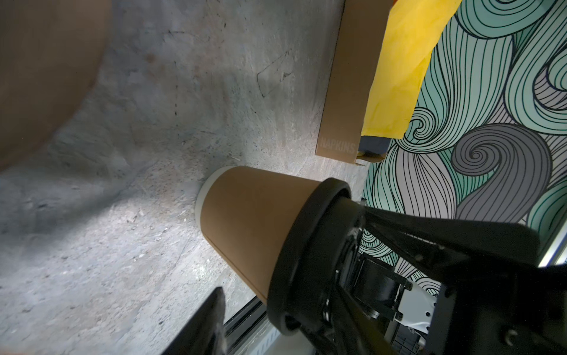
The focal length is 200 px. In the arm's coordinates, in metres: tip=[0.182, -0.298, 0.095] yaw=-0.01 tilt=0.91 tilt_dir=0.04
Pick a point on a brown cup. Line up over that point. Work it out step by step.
Brown cup: pixel (251, 227)
Going straight down, the gripper lands at: (257, 283)
Error right in the image ≈ 0.011 m (measured in the arm's xy plane; from this camera angle, the point appears left of the landing spot)
Error up in the image ≈ 0.019 m
Image right, in the arm's axes = (cos(yaw), sin(yaw)) = (cos(-0.01), sin(-0.01)) = (1.000, -0.010)
Image up, in the arm's axes = (-sin(yaw), cos(yaw)) = (0.010, 1.000)
Move = error right × image right + error up × image up = 0.011 × (1.000, -0.010) + 0.019 × (0.010, 1.000) = (0.011, 0.019) m
Target = tip + move = (0.182, -0.298) + (0.011, 0.019) = (0.193, -0.279) m
Length of the move = √(0.011² + 0.019²) = 0.022 m
Already lined up (within 0.02 m)? 0.022 ≥ 0.02, so no
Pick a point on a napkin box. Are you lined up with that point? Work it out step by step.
Napkin box: pixel (346, 80)
Going straight down, the gripper lands at: (257, 283)
Error right in the image ≈ 0.211 m
Error up in the image ≈ 0.092 m
Image right, in the arm's axes = (cos(yaw), sin(yaw)) = (cos(-0.01), sin(-0.01)) = (1.000, -0.010)
Image up, in the arm's axes = (-sin(yaw), cos(yaw)) = (0.010, 1.000)
Move = error right × image right + error up × image up = 0.211 × (1.000, -0.010) + 0.092 × (0.010, 1.000) = (0.212, 0.090) m
Target = tip + move = (0.182, -0.298) + (0.212, 0.090) = (0.394, -0.208) m
Length of the move = √(0.212² + 0.090²) = 0.230 m
Lined up (within 0.02 m)? 0.230 ≥ 0.02, so no
